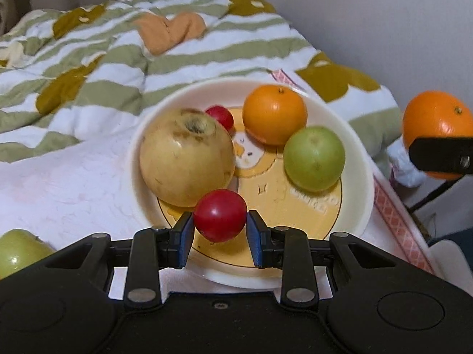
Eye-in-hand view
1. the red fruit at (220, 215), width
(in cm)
3.1 cm
